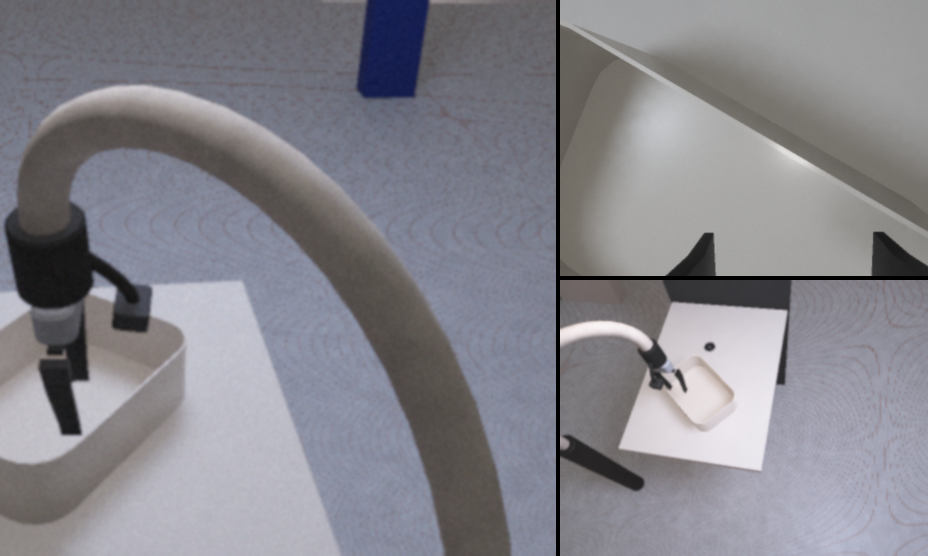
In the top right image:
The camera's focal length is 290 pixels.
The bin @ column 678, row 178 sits 21.8 cm from the camera.
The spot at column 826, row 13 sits 18.6 cm from the camera.
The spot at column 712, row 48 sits 20.8 cm from the camera.
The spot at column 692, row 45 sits 21.1 cm from the camera.
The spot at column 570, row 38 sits 17.7 cm from the camera.
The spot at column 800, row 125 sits 19.4 cm from the camera.
